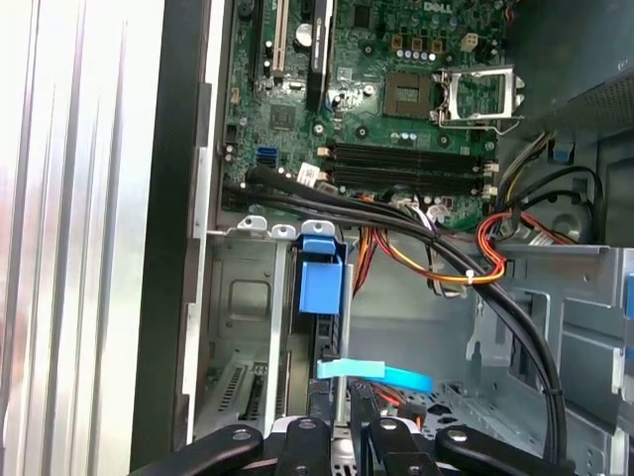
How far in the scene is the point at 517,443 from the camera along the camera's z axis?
10.35 inches

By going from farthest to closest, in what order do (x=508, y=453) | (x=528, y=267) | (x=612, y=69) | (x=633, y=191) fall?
(x=633, y=191) > (x=528, y=267) > (x=612, y=69) > (x=508, y=453)

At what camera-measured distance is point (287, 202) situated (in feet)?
0.910

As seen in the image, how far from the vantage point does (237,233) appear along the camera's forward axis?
0.211m

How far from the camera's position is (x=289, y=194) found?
0.920 ft

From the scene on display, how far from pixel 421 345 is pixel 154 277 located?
0.269 m

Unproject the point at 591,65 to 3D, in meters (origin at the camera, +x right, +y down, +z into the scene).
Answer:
(0.183, -0.117, 0.257)

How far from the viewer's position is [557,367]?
0.256 m

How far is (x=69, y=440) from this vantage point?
0.347m

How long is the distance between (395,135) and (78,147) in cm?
28.5

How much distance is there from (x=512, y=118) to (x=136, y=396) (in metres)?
0.343

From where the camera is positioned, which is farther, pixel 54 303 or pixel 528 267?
pixel 54 303

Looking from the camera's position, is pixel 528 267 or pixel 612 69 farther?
pixel 528 267

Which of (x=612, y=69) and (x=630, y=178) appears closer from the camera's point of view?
(x=612, y=69)

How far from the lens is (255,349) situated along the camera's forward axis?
35.4cm

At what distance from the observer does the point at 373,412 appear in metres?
0.126

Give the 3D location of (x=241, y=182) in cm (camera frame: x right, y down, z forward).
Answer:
(-6.6, -5.1, 34.0)

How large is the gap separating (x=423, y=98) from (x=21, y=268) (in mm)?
389

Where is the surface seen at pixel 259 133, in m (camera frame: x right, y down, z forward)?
(-0.051, -0.095, 0.343)

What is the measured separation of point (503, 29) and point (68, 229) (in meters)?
0.436

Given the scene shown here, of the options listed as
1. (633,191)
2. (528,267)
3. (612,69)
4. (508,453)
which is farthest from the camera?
(633,191)

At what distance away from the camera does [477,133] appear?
0.351 m

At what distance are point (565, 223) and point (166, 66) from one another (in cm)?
36.9
